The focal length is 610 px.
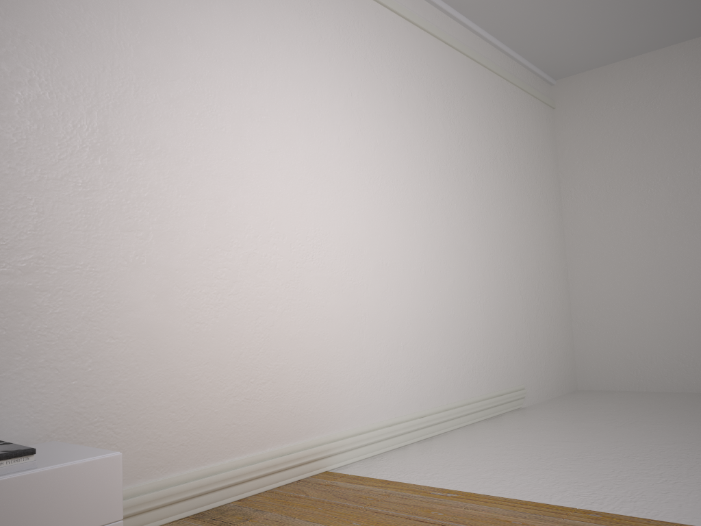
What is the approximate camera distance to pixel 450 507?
2487mm

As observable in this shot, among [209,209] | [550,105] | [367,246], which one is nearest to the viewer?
[209,209]

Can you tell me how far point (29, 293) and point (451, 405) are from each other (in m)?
2.86

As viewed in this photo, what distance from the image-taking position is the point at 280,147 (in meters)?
3.23

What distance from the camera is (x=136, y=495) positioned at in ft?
7.87

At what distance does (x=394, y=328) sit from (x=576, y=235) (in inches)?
122

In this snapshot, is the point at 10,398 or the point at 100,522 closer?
the point at 100,522

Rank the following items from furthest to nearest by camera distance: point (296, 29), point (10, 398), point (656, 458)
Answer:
point (296, 29)
point (656, 458)
point (10, 398)

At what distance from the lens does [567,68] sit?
610cm

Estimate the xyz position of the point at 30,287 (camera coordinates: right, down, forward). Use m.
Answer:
(-1.24, 0.09, 2.18)

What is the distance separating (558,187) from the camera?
6.26 m

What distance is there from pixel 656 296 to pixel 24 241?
526 centimetres

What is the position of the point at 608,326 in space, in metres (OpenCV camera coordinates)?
(2.29, 0.61, 5.95)

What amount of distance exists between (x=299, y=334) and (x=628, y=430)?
7.47 feet

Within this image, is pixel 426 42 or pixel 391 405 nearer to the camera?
pixel 391 405

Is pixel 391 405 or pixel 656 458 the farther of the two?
pixel 391 405

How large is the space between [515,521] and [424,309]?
1966 mm

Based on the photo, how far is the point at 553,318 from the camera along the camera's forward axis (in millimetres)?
5816

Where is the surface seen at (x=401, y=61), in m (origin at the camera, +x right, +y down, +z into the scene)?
(0.19, -1.40, 4.22)

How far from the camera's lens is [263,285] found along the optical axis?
3.04 meters

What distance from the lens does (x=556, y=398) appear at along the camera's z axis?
220 inches

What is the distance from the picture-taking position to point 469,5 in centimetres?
476

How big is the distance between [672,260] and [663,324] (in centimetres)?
60
